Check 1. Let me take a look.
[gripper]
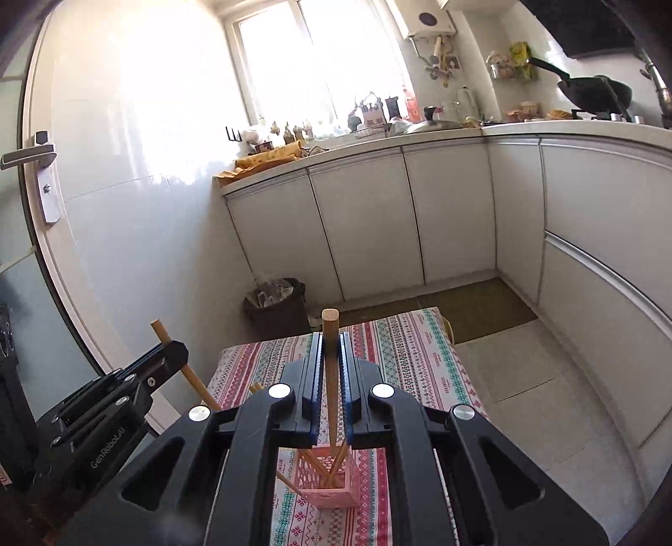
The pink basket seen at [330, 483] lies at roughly 282 mm from the camera.
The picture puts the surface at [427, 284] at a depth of 1239 mm.
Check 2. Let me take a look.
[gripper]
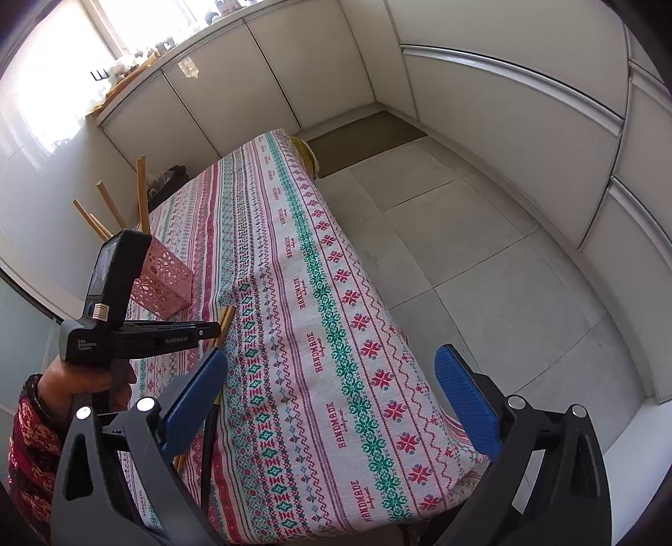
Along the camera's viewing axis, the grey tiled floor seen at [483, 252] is 570 mm out.
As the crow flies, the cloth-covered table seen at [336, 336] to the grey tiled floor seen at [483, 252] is 517 mm.
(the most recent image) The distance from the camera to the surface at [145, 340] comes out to 156 mm.
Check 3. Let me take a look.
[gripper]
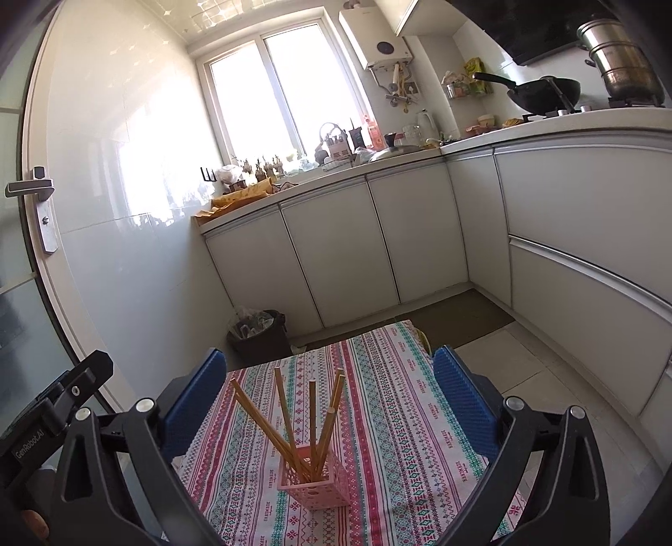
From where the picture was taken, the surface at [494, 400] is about 67 mm away.
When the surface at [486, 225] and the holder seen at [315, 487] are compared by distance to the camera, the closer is the holder seen at [315, 487].
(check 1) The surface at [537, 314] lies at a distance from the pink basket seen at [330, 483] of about 1081 mm.
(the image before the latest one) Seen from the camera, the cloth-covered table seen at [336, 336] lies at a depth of 237 mm.
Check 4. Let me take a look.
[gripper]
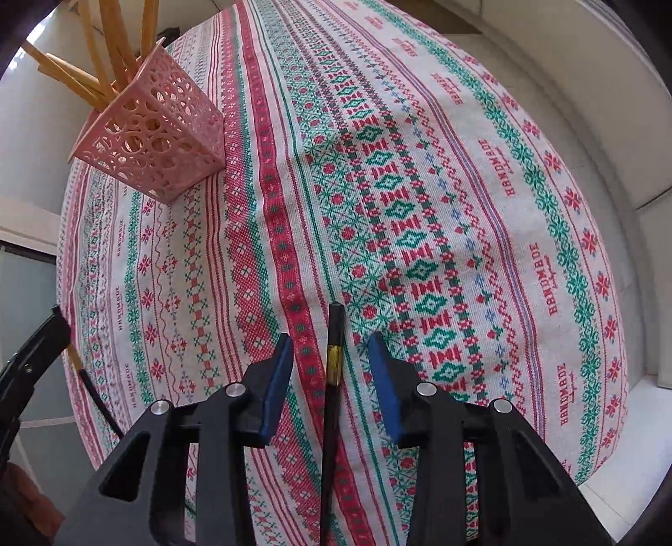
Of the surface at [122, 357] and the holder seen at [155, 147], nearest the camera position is the holder seen at [155, 147].
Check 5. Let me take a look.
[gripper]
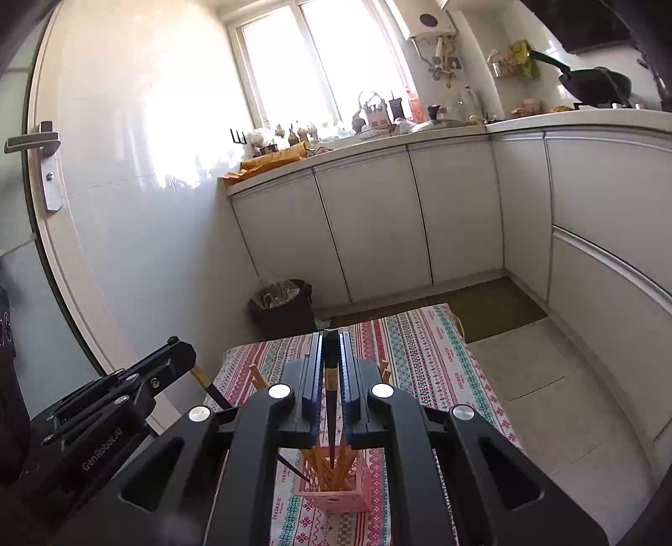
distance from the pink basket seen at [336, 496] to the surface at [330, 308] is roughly 1088 mm
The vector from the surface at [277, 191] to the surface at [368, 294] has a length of 644 mm.
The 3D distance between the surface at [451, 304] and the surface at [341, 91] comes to 1511 mm.
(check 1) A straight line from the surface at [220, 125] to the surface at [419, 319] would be 1328 mm long.
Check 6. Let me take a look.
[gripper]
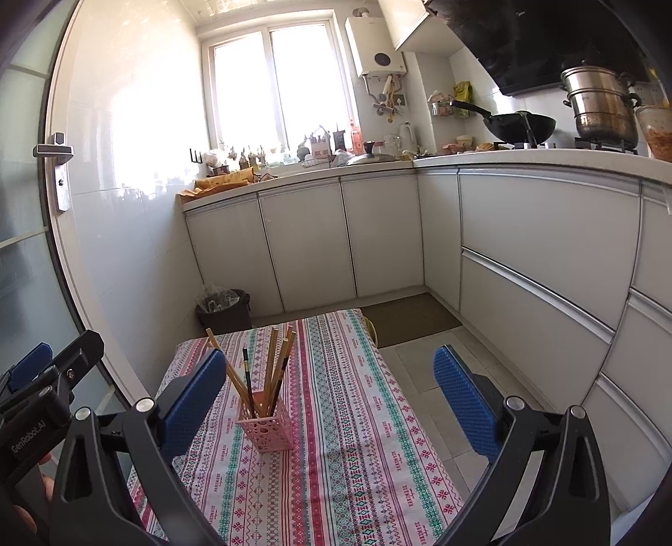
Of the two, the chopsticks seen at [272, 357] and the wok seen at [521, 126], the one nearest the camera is the chopsticks.
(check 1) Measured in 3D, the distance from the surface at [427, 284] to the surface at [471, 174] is 583 mm.
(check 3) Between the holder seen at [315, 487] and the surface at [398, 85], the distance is 1960 mm.
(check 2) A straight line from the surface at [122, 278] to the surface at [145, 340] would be 53 mm long.
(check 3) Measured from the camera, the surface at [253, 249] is 1181 mm away.
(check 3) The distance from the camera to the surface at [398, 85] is 1344 mm.
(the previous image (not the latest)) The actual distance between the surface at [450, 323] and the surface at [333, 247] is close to 704 mm.
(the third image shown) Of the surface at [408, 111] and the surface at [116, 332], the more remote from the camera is the surface at [408, 111].
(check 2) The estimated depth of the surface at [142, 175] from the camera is 264 mm.
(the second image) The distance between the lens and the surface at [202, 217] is 479 mm.
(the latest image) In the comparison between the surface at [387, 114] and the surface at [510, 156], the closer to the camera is the surface at [510, 156].
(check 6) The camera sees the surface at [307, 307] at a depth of 1438 mm.
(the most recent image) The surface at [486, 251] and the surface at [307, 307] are 966 mm apart.
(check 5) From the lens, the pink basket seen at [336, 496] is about 220 mm away.
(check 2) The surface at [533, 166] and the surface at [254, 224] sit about 616 mm from each other.
